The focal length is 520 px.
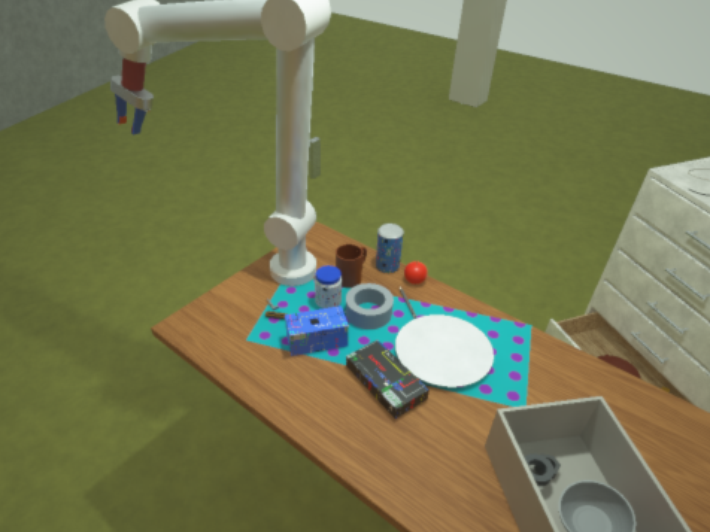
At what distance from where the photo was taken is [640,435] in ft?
3.447

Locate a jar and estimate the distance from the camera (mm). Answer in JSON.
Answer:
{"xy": [328, 286], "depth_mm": 1259}

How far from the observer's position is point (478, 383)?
1.139 m

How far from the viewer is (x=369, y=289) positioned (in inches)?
51.36

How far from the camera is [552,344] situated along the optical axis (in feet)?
4.059

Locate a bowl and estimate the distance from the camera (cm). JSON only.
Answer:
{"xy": [597, 514], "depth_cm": 83.6}

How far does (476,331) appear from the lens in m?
1.241

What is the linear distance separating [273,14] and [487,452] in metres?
0.910

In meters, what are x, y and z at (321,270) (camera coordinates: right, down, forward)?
(-0.082, 0.012, 1.279)

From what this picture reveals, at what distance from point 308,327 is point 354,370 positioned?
140mm

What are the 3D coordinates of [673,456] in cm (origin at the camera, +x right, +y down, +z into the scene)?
(60.7, 36.6, 101.6)

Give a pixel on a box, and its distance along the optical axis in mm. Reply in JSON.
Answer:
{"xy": [316, 330], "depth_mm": 1155}

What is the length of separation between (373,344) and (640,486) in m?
0.556

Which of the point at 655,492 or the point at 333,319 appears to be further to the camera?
the point at 333,319

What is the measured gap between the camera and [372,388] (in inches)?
43.06

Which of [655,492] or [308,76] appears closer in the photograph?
[655,492]

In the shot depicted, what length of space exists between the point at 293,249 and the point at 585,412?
2.453 ft

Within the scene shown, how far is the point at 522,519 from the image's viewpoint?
34.43 inches

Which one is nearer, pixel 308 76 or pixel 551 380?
pixel 308 76

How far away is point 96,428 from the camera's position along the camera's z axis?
1.867 m
